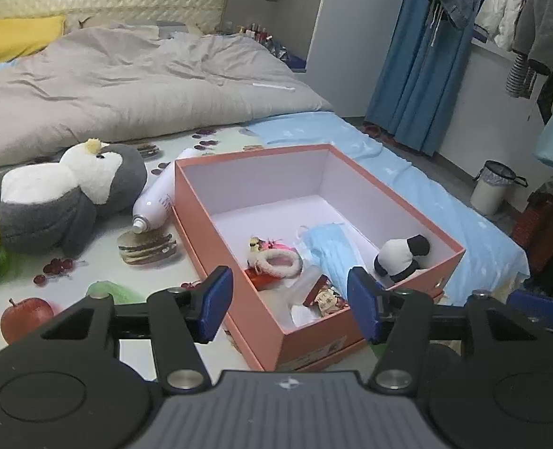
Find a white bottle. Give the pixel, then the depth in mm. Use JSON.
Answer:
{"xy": [160, 198], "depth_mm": 551}

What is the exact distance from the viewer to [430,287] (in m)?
0.45

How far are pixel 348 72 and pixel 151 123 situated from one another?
1.84 m

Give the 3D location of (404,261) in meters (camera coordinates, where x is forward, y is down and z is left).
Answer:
(0.492, 0.056, -0.187)

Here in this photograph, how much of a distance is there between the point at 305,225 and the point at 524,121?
1.98m

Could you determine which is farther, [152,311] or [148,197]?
[148,197]

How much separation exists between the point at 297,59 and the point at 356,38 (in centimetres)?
45.4

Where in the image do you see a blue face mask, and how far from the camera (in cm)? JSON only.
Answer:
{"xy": [335, 248], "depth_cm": 50.3}

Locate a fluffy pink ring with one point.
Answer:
(276, 262)

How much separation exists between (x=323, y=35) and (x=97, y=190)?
186.9 cm

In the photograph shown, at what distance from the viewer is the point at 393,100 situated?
7.908ft

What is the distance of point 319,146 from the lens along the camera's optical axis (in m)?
0.65

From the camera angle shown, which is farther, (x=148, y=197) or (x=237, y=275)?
(x=148, y=197)

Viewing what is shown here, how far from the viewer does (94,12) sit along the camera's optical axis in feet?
4.83

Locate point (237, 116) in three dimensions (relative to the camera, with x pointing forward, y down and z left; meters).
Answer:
(0.906, -0.286, 0.105)

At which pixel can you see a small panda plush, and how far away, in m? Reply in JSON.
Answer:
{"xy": [401, 257], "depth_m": 0.494}

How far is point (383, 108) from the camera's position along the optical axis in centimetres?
247.8

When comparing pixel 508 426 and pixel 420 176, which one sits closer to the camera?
pixel 508 426

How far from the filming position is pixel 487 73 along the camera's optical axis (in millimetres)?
1862

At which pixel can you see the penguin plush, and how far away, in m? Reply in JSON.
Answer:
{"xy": [56, 203], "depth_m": 0.434}

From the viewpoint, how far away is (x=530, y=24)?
802 millimetres

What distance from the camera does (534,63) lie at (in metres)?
0.77
